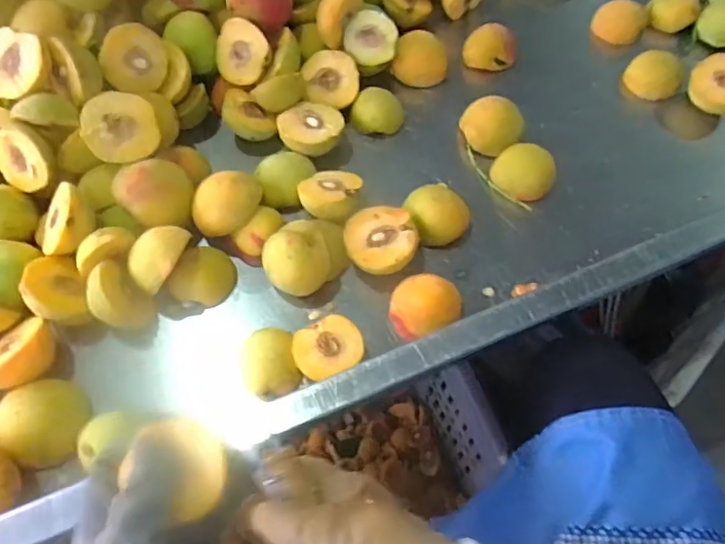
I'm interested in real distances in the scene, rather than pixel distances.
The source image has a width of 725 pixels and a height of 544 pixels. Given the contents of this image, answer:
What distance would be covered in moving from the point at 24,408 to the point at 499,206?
1.456ft

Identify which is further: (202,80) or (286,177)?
(202,80)

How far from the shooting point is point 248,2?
1.846 feet

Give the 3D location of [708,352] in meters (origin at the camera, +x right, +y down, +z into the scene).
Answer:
(0.378, 0.088, 0.598)

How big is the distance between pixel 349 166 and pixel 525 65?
0.261 m

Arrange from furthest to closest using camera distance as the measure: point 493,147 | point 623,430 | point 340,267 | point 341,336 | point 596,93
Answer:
point 596,93 > point 493,147 > point 340,267 > point 341,336 > point 623,430

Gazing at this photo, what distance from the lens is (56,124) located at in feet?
1.606

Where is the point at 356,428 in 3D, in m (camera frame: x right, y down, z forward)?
(-0.009, 0.223, 0.781)

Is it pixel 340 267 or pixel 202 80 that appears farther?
pixel 202 80

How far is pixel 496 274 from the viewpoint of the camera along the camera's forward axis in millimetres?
504

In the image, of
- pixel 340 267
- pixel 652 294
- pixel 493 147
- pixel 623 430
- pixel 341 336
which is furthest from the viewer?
pixel 652 294

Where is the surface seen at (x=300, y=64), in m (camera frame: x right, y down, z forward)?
(-0.068, -0.227, 0.601)

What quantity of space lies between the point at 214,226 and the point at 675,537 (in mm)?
418

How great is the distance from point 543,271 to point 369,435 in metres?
0.387

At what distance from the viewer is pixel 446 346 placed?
0.414 metres

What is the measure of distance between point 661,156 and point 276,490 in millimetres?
515

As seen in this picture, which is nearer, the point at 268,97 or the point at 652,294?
the point at 268,97

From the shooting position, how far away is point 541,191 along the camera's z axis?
20.85 inches

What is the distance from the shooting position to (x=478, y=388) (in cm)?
57.4

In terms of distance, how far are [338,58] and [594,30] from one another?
1.065 ft

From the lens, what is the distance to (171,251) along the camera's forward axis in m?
0.454

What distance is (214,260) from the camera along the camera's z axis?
0.489 meters

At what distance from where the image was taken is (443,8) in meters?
0.673
